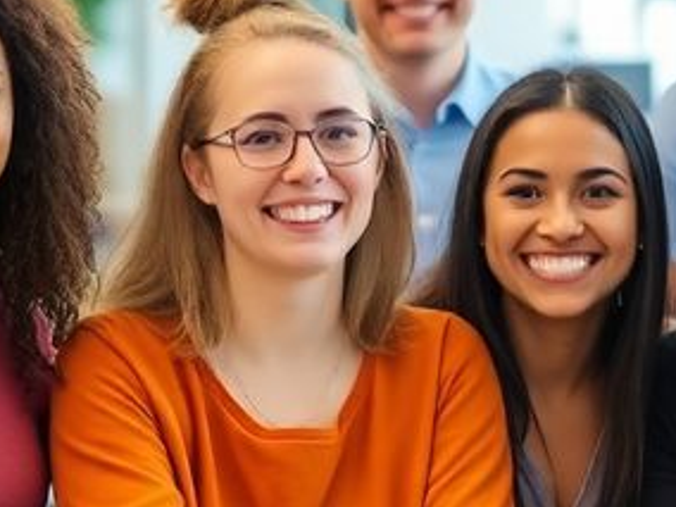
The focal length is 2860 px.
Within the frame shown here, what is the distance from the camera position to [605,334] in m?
2.90

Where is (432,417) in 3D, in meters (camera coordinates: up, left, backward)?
(-0.15, -0.09, -2.69)

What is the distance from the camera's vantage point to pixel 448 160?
4143 mm

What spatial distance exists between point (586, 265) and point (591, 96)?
0.19 m

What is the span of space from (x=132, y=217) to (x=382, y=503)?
414mm

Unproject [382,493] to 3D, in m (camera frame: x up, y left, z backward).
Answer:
(-0.22, -0.04, -2.66)

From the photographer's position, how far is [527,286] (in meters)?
2.82

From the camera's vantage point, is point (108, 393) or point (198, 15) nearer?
point (108, 393)

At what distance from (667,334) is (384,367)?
1.35 feet

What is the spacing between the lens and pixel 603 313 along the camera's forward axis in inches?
114

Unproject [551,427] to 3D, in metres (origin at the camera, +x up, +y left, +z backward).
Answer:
(-0.17, -0.21, -2.88)

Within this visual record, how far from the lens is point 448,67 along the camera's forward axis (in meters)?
4.21

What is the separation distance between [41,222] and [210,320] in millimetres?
183

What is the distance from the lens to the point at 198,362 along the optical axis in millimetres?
2664

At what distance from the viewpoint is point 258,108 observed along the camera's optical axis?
2.70 metres

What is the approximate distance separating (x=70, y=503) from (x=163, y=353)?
0.57 feet

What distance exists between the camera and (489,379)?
8.98 feet

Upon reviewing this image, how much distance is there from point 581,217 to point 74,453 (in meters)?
0.57

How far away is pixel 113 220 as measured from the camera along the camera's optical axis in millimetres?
13427
